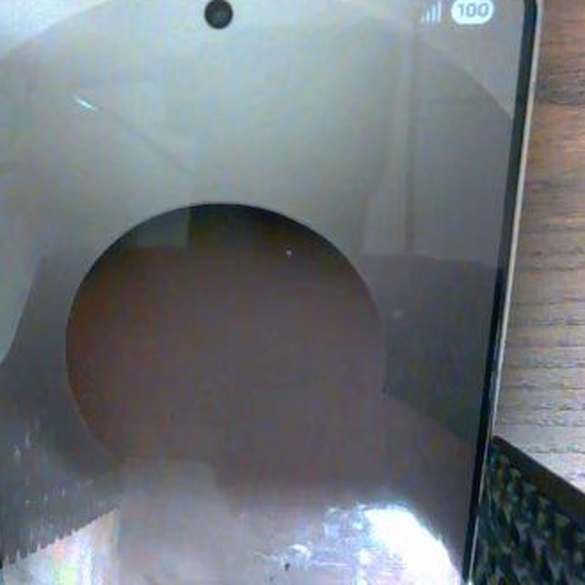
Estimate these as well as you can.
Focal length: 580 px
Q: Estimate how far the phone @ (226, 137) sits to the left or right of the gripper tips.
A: The arm's lateral step to align the jaws with the phone @ (226, 137) is 0.1 centimeters to the left.
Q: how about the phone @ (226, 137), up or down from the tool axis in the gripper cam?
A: The gripper, to aim squarely at the phone @ (226, 137), must move in the image up.
